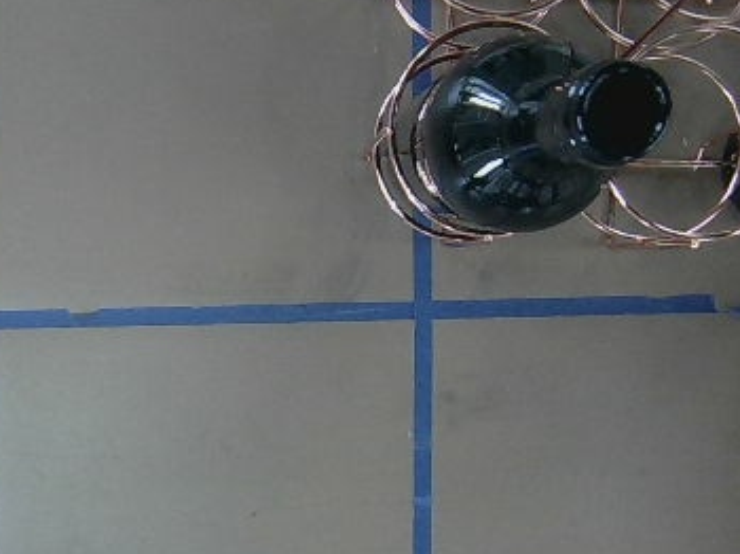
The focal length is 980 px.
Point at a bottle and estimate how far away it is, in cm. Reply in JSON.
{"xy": [527, 125], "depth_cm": 32.6}
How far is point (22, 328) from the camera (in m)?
0.53
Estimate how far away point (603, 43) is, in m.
0.51
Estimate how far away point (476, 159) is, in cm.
35.0
